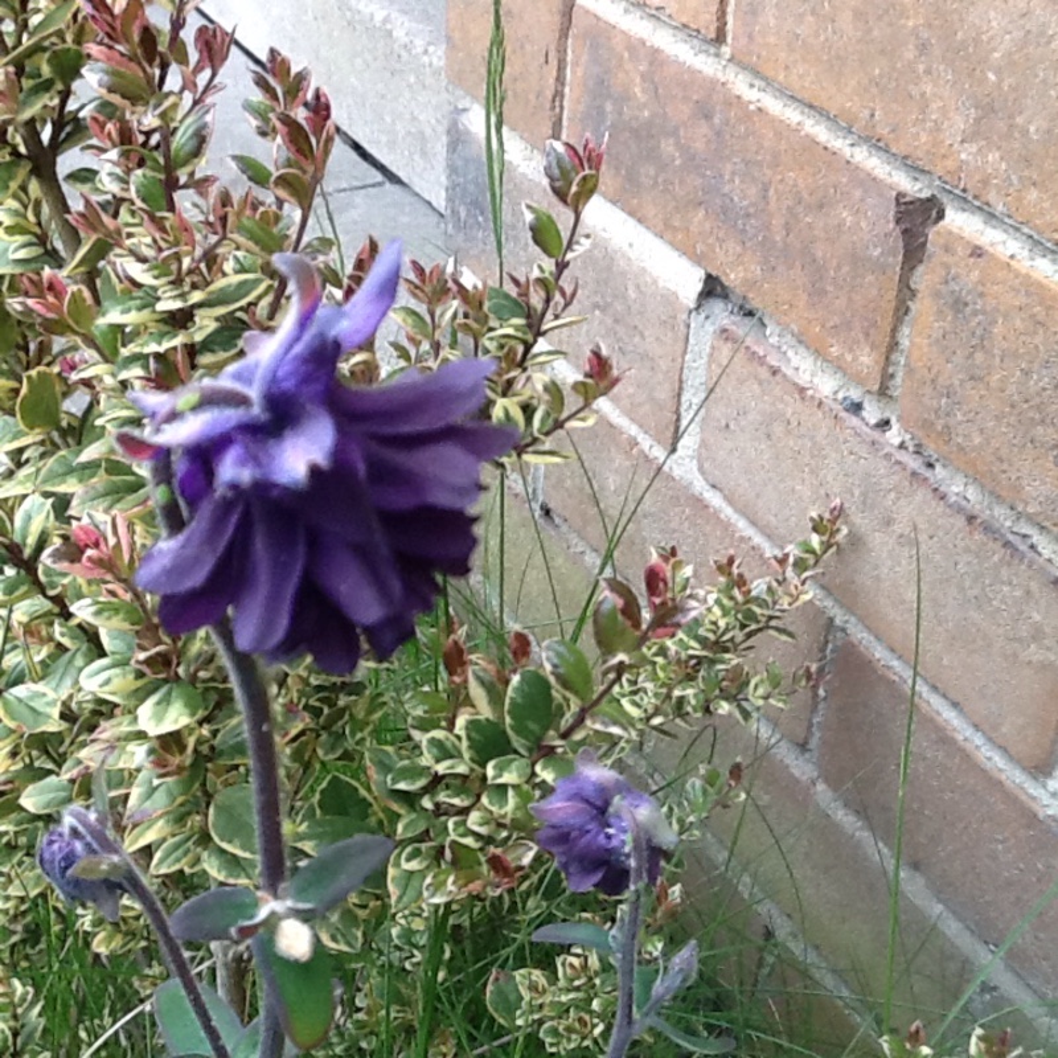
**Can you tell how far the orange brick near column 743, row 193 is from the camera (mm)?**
813 mm

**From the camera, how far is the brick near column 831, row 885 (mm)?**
907 mm

